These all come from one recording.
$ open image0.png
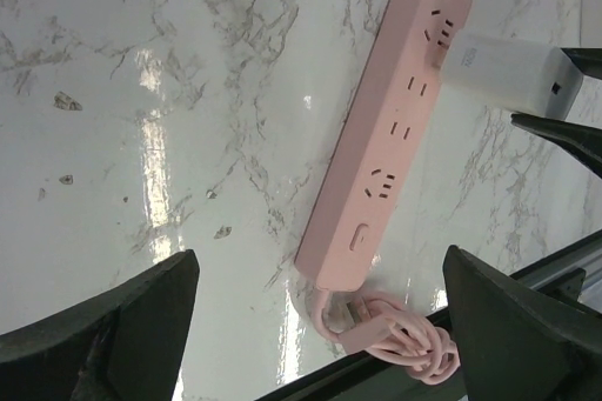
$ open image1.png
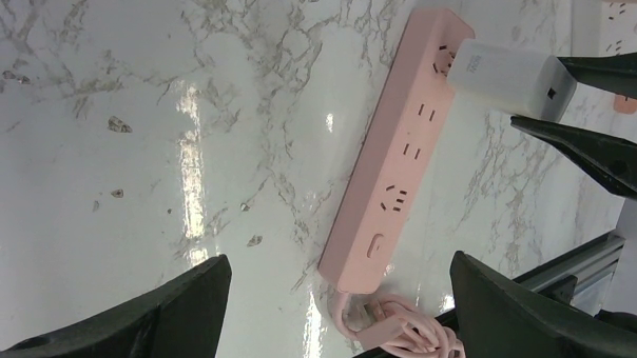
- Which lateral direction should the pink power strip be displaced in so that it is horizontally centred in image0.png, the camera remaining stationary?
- Left.
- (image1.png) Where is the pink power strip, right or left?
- Right.
